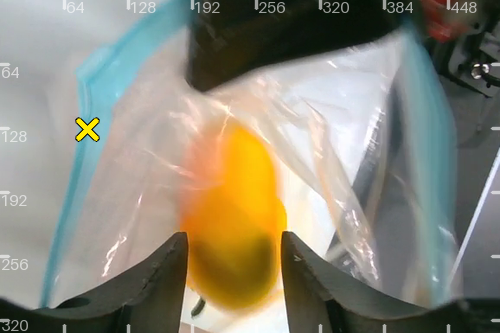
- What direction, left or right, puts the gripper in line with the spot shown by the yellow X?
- left
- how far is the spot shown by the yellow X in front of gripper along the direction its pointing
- 11.1 centimetres
